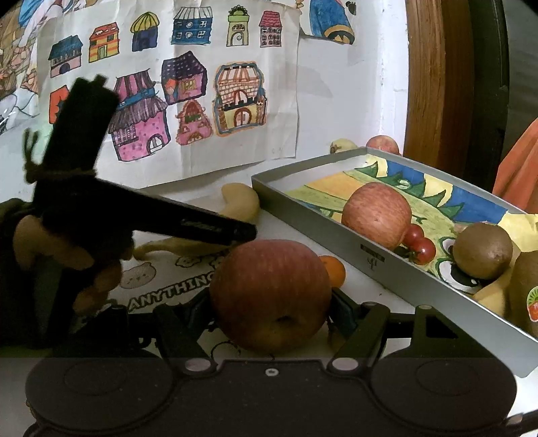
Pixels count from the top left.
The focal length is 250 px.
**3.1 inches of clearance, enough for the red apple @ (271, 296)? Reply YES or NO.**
YES

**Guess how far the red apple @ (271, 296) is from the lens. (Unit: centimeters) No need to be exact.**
10 centimeters from the camera.

